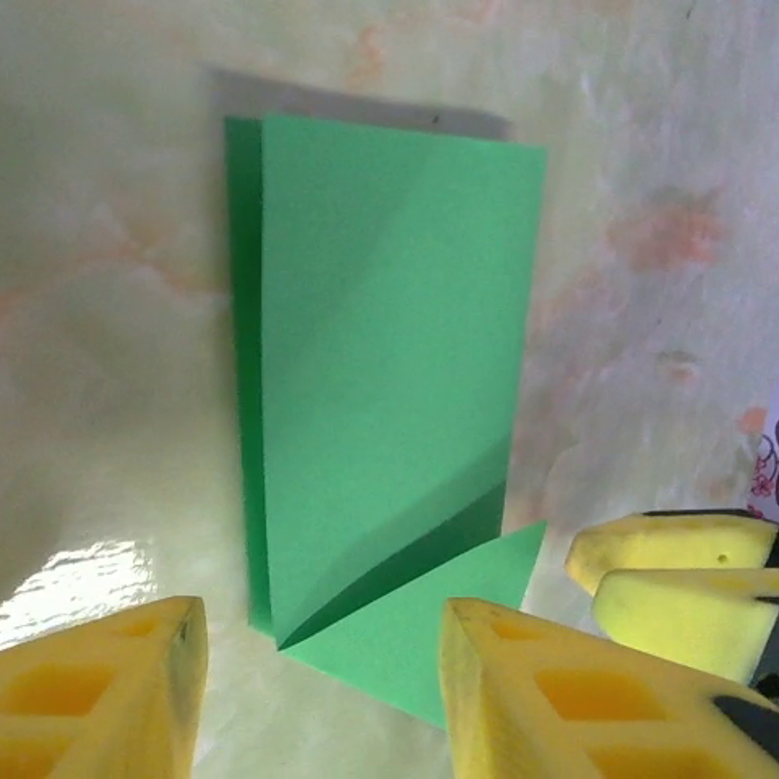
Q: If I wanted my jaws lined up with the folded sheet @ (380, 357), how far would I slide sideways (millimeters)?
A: Right by 12mm.
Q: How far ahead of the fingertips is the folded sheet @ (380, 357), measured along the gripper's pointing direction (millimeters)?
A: 57mm.
